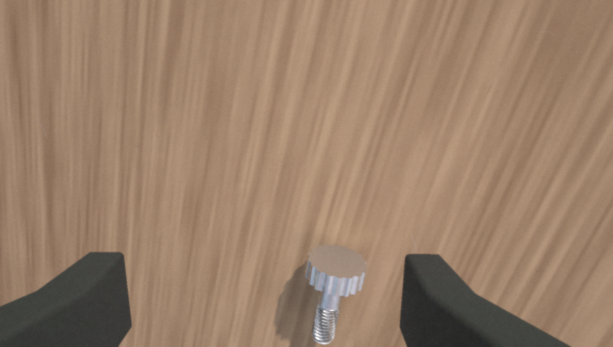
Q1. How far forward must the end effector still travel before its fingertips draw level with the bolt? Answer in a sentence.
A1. That'd be 3.5 cm.

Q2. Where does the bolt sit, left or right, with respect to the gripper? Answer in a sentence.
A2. For the bolt, it's right.

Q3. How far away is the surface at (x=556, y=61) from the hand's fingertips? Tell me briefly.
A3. Estimated at 11.9 cm.

